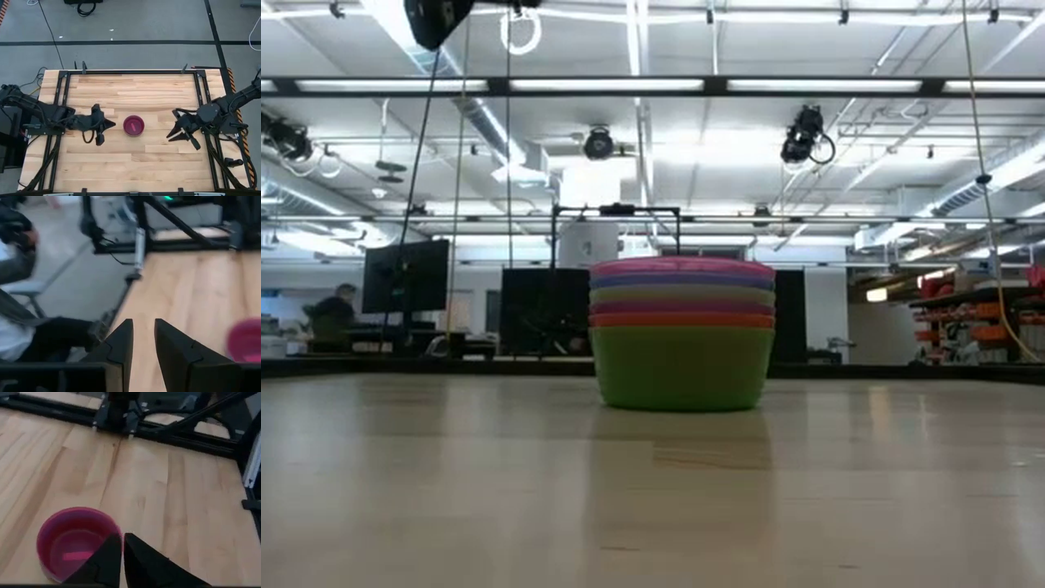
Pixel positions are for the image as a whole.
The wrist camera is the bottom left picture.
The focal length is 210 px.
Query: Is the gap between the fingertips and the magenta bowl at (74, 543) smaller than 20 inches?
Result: Yes
